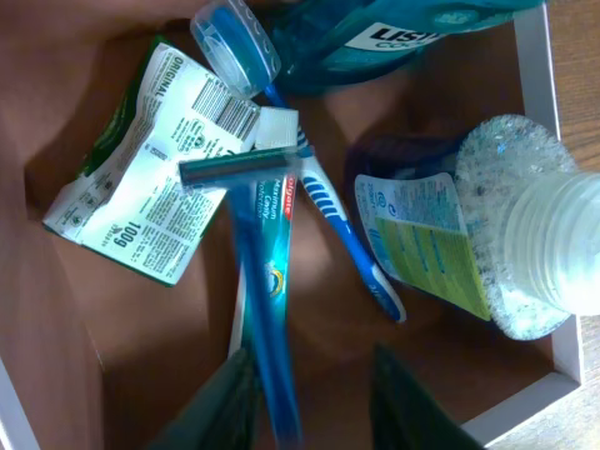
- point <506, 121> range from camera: 13.2 centimeters
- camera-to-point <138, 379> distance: 19.9 centimeters
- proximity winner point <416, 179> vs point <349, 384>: Point <416, 179>
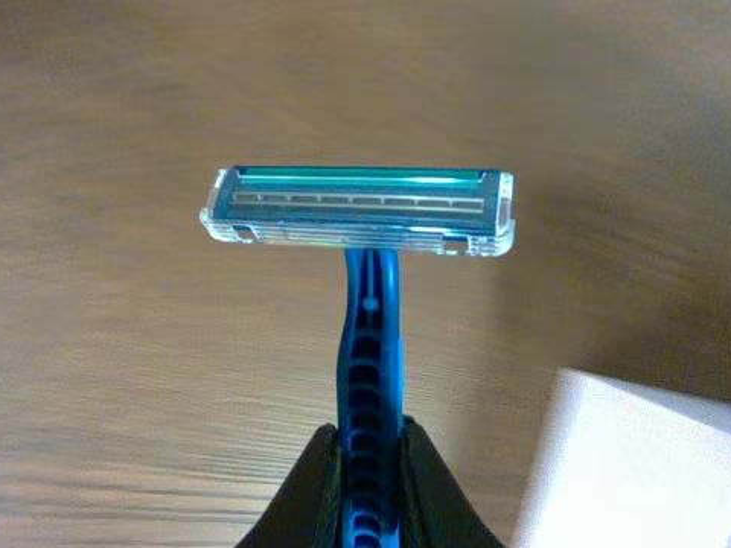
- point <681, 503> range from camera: 18.4 centimeters
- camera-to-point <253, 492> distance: 20.1 centimeters
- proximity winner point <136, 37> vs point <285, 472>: Point <136, 37>
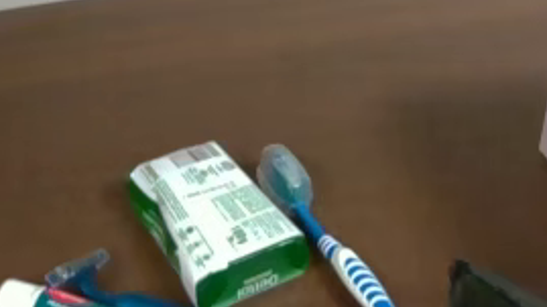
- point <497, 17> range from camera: 51.2 centimeters
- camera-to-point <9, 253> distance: 34.2 centimeters
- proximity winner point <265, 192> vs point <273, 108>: Point <265, 192>
